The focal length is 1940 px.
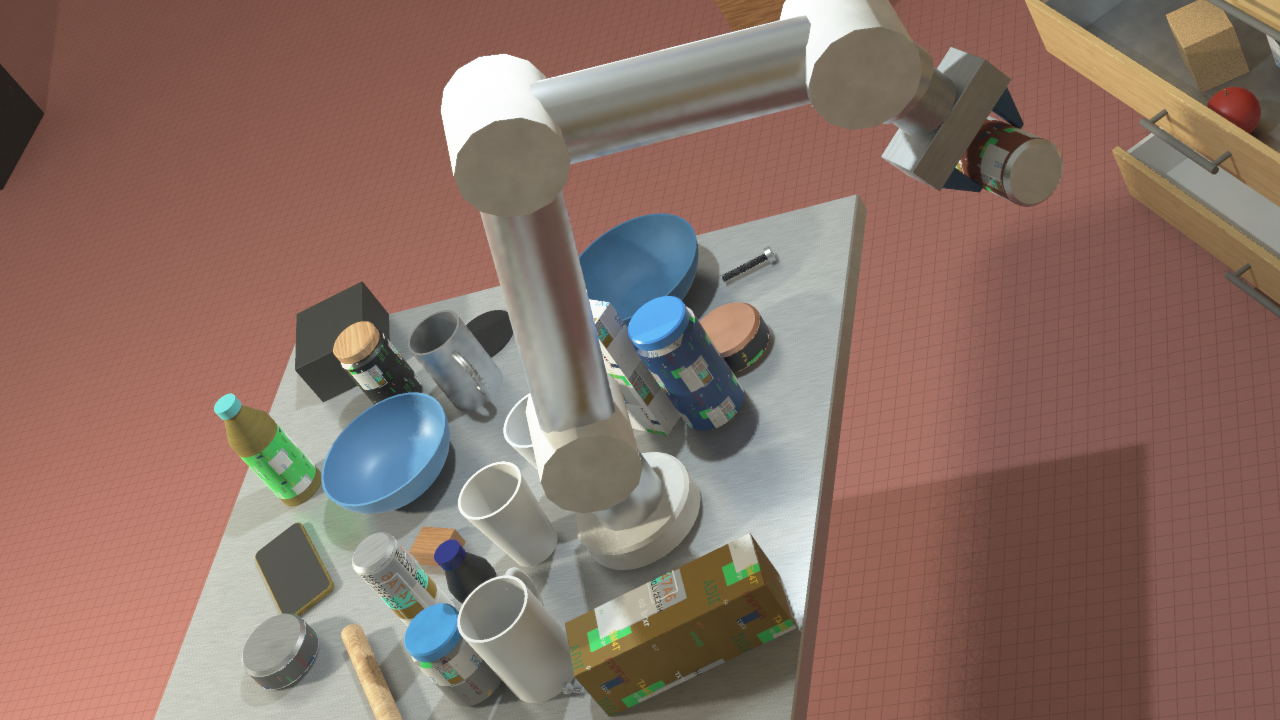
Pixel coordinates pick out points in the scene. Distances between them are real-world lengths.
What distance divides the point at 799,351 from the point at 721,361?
10.3 cm

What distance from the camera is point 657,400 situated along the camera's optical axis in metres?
2.13

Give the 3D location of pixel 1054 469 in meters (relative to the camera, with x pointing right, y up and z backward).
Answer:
(0.578, -0.153, -2.708)

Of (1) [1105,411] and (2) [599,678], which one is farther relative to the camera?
(1) [1105,411]

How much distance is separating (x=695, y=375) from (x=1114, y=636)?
0.76 meters

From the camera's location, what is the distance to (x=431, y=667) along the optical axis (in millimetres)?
1967

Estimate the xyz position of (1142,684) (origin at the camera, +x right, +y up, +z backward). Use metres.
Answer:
(0.624, -0.403, -2.411)

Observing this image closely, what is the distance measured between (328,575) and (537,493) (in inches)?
10.80

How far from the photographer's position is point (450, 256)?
377.7 cm

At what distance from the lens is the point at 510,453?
226.3cm

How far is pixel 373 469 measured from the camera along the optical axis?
7.709 feet

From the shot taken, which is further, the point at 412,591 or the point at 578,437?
the point at 412,591

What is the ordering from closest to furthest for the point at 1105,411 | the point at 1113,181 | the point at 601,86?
the point at 601,86 → the point at 1105,411 → the point at 1113,181

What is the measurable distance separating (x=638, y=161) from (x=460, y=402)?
4.690 feet

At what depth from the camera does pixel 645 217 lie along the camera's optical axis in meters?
2.35

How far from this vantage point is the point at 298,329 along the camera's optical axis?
2.53 m

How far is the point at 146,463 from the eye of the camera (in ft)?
12.44
